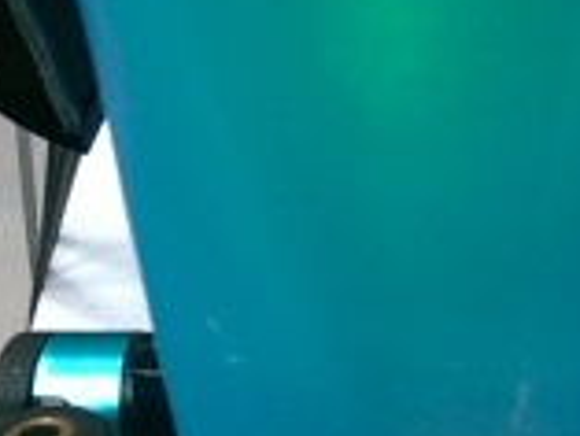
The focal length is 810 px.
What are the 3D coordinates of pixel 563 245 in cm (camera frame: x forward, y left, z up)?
(4.7, -1.6, -0.2)

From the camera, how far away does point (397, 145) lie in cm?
4.4

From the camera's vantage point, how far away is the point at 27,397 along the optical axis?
85mm

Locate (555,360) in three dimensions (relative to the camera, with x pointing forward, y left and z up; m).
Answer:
(0.052, -0.018, -0.009)

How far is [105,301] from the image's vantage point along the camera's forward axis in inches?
13.72

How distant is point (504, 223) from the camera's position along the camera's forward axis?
0.05 meters

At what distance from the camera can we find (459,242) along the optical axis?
4.7cm

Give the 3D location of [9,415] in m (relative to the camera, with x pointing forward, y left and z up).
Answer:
(0.076, 0.026, -0.019)

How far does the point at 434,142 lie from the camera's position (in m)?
0.04

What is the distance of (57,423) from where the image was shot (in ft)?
0.24

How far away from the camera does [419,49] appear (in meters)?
0.04

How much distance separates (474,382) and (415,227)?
0.01 m

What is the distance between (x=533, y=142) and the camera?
0.04m
